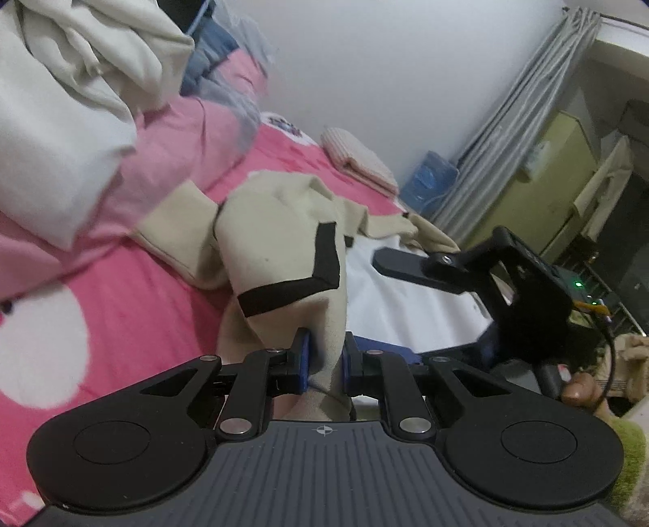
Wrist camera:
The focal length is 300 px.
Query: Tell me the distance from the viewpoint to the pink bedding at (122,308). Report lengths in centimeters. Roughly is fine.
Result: about 18 cm
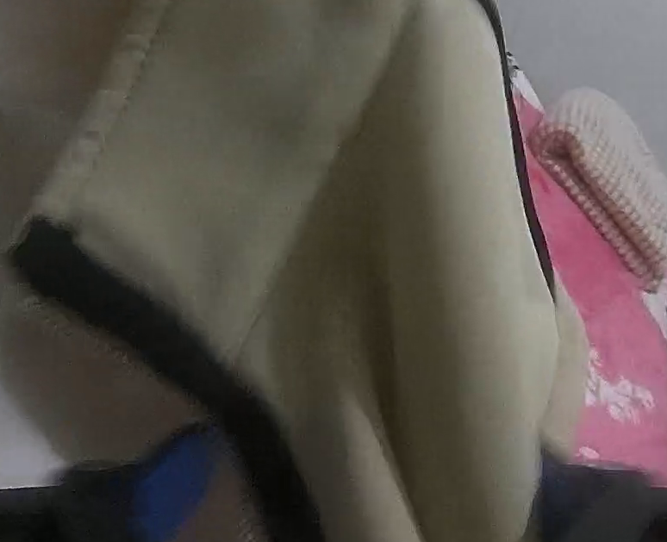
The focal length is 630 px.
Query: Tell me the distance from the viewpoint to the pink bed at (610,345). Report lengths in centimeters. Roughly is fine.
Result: about 53 cm
